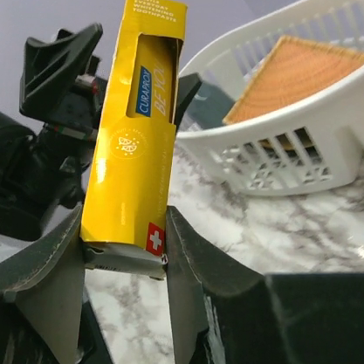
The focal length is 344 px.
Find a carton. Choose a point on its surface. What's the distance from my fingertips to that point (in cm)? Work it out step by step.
Where the fingertips would meet: at (126, 214), depth ~ 14.9 cm
Carton: at (136, 122), depth ~ 14.7 cm
Ahead = object depth - fingertip depth = 14.7 - 14.9 = -0.2 cm
Right of the fingertips ~ 0.4 cm
Down from the fingertips ~ -3.9 cm
Distance = sqrt(ahead**2 + right**2 + down**2) = sqrt((-0.2)**2 + 0.4**2 + (-3.9)**2) = 3.9 cm
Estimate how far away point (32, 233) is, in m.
0.39
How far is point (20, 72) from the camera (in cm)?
71.7
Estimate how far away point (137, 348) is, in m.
0.47
